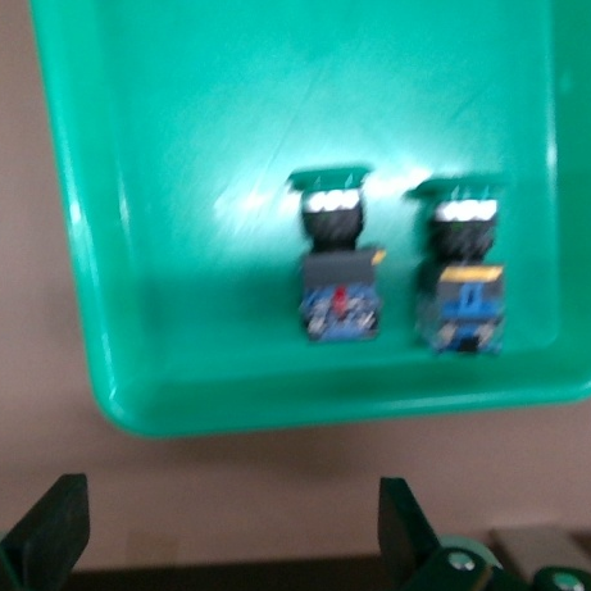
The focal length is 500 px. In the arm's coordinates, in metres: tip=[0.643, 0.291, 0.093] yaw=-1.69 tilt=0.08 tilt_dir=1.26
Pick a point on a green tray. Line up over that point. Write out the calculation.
Green tray: at (189, 105)
Going straight down, the gripper lands at: (260, 418)
Gap right in the picture ~ -0.034 m
Gap up in the picture ~ 0.151 m
Picture right, in the arm's axes = (cos(yaw), sin(yaw)) = (cos(-1.69), sin(-1.69)) = (-0.119, -0.993)
Picture up, in the arm's axes = (-sin(yaw), cos(yaw)) = (0.993, -0.119)
Move = gap right * picture right + gap up * picture up = -0.034 * (-0.119, -0.993) + 0.151 * (0.993, -0.119) = (0.154, 0.016) m
Goal = tip + move = (0.643, 0.291) + (0.154, 0.016) = (0.797, 0.307) m
Length of the move = sqrt(0.154**2 + 0.016**2) = 0.155 m
Lined up to begin with (within 0.02 m)? 0.155 >= 0.02, so no
